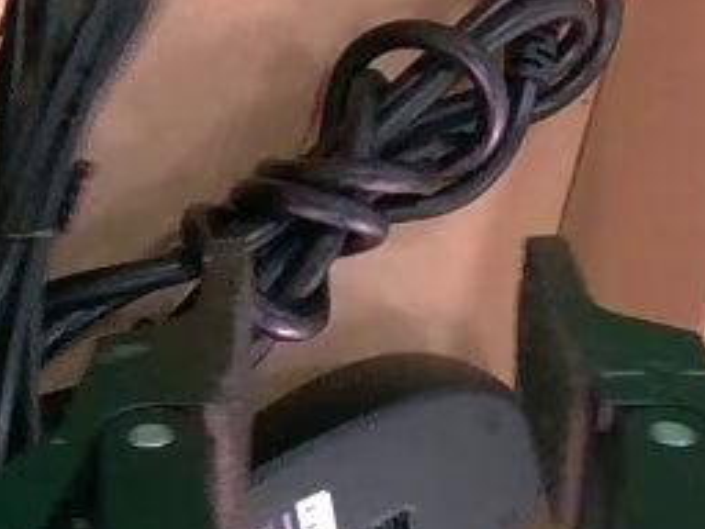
**Question:** Give the depth of the black mouse at x=386, y=494 relative to the camera.
**Answer:** ~26.9 centimeters.

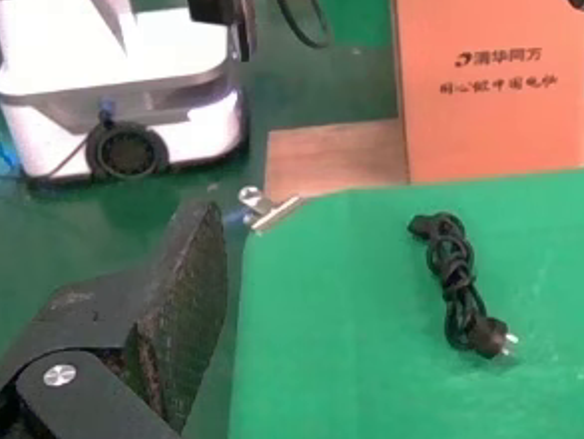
**Question:** Give the depth of the spot at x=541, y=80 relative to the camera.
**Answer:** ~176.6 centimeters.

